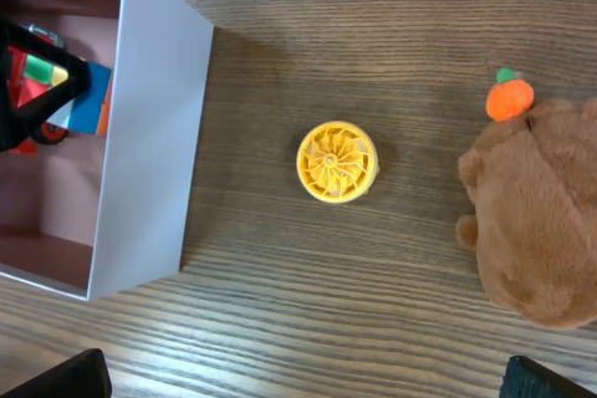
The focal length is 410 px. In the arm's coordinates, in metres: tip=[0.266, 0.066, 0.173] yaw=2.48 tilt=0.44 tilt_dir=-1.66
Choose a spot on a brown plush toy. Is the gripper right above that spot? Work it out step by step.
Brown plush toy: at (569, 230)
Going straight down, the gripper lands at: (380, 256)
Error right in the picture ≈ 0.083 m
Error up in the picture ≈ 0.028 m
Picture right, in the arm's axes = (cos(yaw), sin(yaw)) = (cos(2.48), sin(2.48)) = (-0.789, 0.614)
Picture up, in the arm's axes = (-sin(yaw), cos(yaw)) = (-0.614, -0.789)
Move = error right · picture right + error up · picture up = 0.083 · (-0.789, 0.614) + 0.028 · (-0.614, -0.789) = (-0.083, 0.029) m
New position = tip + move = (0.266, 0.066) + (-0.083, 0.029) = (0.183, 0.095) m
Length of the move = √((-0.083)² + 0.029²) = 0.088 m
Lined up (within 0.02 m)? 0.088 ≥ 0.02, so no
